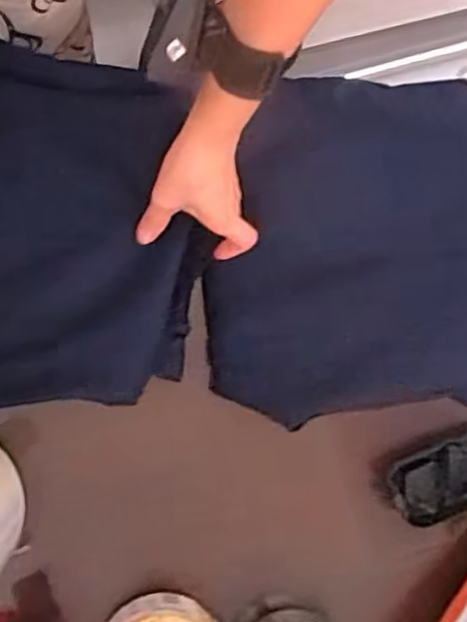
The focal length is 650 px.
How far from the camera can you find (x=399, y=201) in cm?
55.3

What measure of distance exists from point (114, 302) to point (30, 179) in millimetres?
123

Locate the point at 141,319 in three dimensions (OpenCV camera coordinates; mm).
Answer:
(-73, 4, 514)

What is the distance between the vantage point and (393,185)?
551mm

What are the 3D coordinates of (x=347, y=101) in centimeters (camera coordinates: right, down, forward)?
(9.4, -17.6, 53.1)

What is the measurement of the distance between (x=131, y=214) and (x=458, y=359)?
288mm

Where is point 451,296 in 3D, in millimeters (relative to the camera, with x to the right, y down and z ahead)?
(176, -17, 556)

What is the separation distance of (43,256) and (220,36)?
23.1 centimetres

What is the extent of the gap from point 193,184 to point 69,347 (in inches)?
6.46

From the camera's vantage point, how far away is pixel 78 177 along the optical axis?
0.51 meters

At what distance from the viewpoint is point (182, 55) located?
0.39m

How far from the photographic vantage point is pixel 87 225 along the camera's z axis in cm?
51.5

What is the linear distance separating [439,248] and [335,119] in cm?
13.6

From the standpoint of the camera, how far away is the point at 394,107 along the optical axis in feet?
1.75

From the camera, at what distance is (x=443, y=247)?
55.3 cm

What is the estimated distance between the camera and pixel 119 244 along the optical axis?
20.31 inches

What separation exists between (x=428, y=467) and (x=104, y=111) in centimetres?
38.7

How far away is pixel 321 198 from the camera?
559 mm
